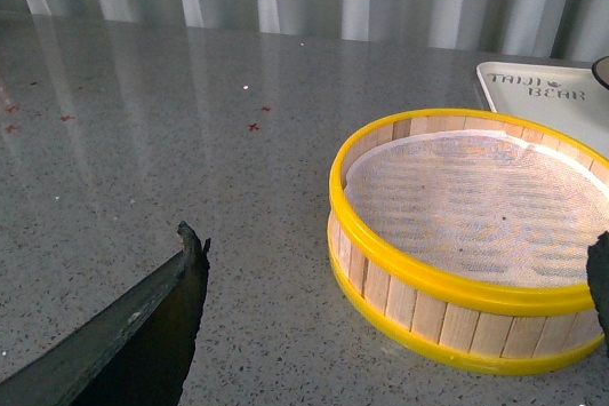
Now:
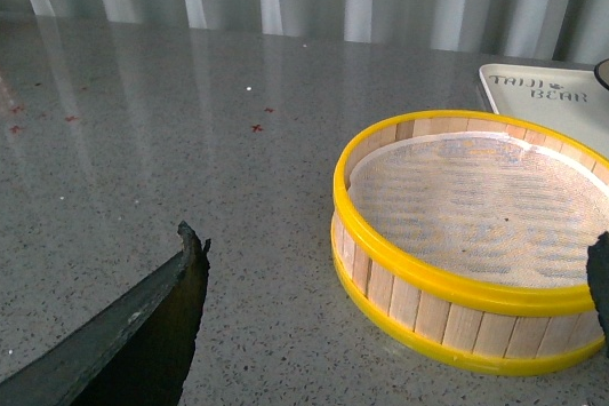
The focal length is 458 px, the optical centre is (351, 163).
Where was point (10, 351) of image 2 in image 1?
[4, 353]
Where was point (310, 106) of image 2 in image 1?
[307, 105]
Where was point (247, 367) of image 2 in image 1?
[242, 368]
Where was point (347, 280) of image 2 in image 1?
[344, 280]
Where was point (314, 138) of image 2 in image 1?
[311, 137]
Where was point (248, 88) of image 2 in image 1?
[245, 87]
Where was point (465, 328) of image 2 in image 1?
[462, 328]
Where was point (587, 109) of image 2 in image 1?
[585, 107]
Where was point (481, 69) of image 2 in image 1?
[479, 67]
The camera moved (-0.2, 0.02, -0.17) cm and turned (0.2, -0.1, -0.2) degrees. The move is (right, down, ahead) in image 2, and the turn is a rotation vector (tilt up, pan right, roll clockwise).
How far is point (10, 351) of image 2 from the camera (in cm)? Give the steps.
In image 1: (4, 353)
Lens distortion: small
Corrected for the turn = (4, 353) rotated by (-0.2, 0.1, 0.2) degrees = (4, 353)
Shift in x = 4 - 10 = -6 px, too small to triangulate
Depth ≈ 26.7 cm
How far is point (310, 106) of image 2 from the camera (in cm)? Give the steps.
In image 1: (307, 105)
Lens distortion: small
Corrected for the turn = (307, 105) rotated by (-0.2, 0.1, 0.2) degrees = (308, 106)
Shift in x = 308 - 310 = -2 px, too small to triangulate
Depth ≈ 55.9 cm
